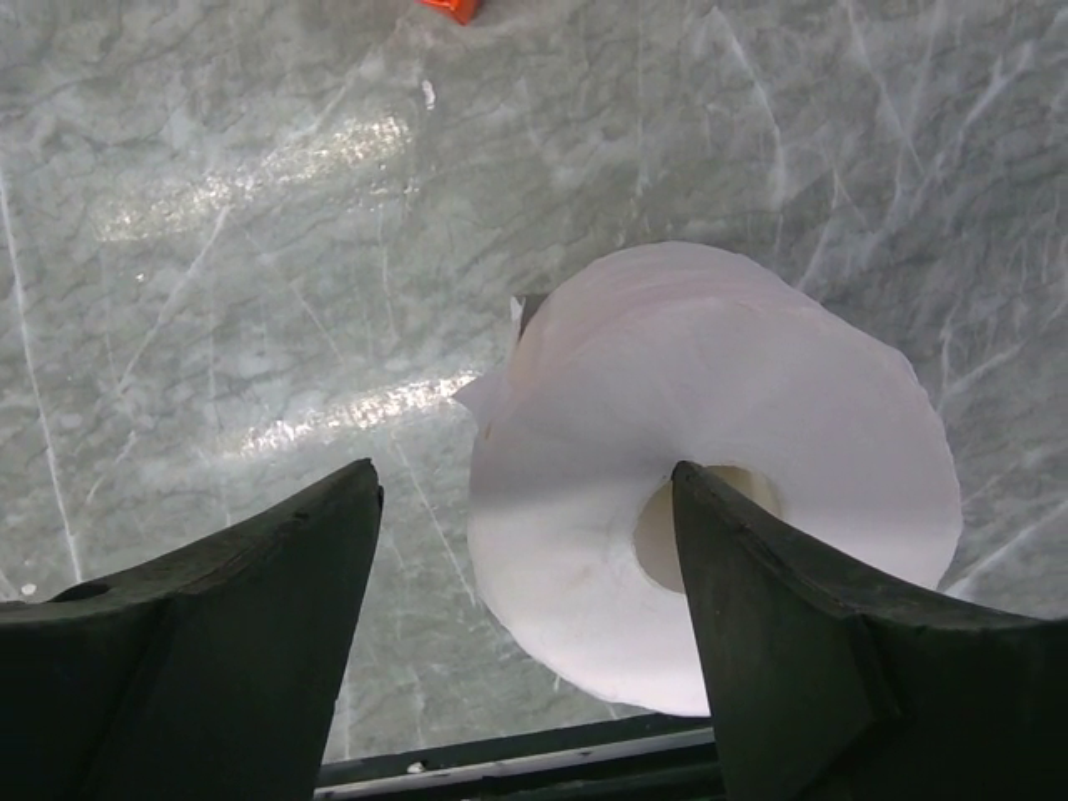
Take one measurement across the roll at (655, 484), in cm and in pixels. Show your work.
Actual size: about 11.0 cm
Edge pixels: (477, 584), (895, 351)
Size in the image = sqrt((895 - 477)^2 + (584 - 351)^2) = 479 px
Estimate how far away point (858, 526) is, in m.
0.147
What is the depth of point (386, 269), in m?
0.237
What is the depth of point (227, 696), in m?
0.080
